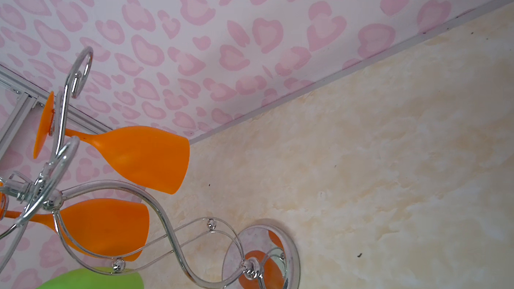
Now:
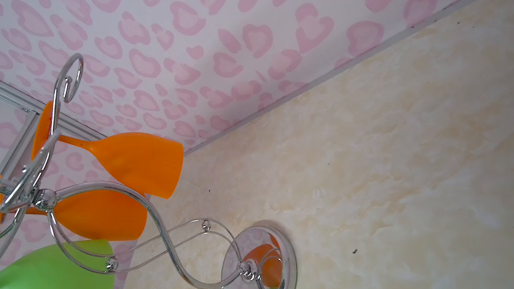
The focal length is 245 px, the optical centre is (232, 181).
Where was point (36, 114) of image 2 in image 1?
[28, 97]
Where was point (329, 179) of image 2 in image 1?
[335, 181]
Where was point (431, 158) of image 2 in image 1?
[440, 167]
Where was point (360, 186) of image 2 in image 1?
[367, 190]
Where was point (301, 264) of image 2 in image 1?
[305, 264]
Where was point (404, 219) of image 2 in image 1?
[410, 227]
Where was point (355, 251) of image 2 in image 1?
[359, 255]
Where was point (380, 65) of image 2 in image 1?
[390, 69]
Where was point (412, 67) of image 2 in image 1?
[423, 74]
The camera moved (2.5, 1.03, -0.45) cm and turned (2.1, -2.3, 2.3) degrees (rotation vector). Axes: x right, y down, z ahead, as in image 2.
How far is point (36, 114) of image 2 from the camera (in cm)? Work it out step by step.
Same point in image 1: (28, 97)
Lens distortion: small
With the camera's turn undone = (28, 97) rotated by (-2.1, 2.3, -2.3) degrees = (43, 117)
Shift in x = 43 - 36 = 7 px, too small to triangulate
Depth ≈ 73.2 cm
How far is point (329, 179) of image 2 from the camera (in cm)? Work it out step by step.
Same point in image 1: (335, 181)
Lens distortion: small
With the camera's turn undone = (335, 181) rotated by (-2.1, 2.3, -2.3) degrees = (347, 186)
Shift in x = 347 - 329 = 18 px
Pixels from centre = 347 - 232 = 115 px
Depth = (focal length * move right - pixels from centre * move ahead) / shift = (245 * 2.5 - 115 * (-0.45)) / 18 = (612.5 - (-51.75)) / 18 = 664.25 / 18 = 36.9 cm
